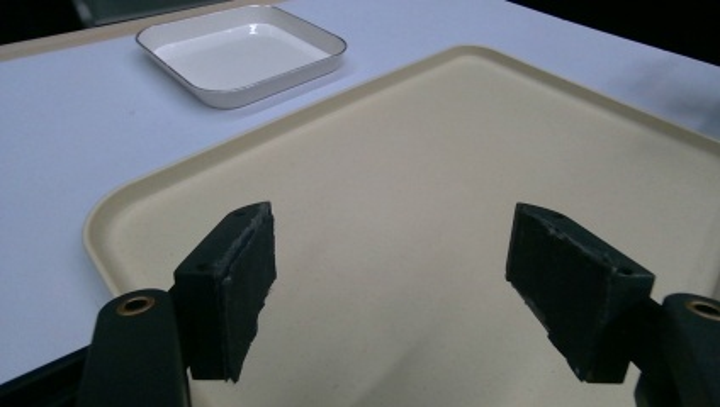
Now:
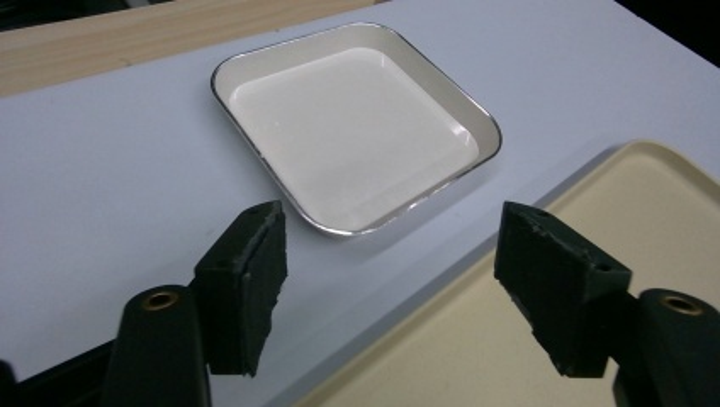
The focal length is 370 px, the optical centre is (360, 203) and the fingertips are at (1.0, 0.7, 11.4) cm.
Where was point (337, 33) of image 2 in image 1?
[235, 12]
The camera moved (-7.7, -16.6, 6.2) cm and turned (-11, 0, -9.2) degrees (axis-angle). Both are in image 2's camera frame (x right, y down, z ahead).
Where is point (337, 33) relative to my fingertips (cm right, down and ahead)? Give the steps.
Same point in image 1: (235, 12)
Lens distortion: small
Corrected for the turn = (235, 12) rotated by (11, 0, 9.2) degrees = (261, -110)
Shift in y = -110 - 33 = -143 px
Pixels from centre = -110 - 203 = -313 px
Depth = (focal length * move down - pixels from centre * move ahead) / shift = (370 * (-16.6) - (-313) * 6.2) / (-143) = (-6142 - (-1940.6)) / (-143) = -4201.4 / (-143) = 29.4 cm
Right of the camera ≈ -1.9 cm
Down from the camera ≈ -13.7 cm
From the fingertips = (right, down, depth) - fingertips = (-1.9, -13.7, 29.4) - (1.0, 0.7, 11.4) = (-2.9, -14.4, 18.0) cm
Between the fingers? no
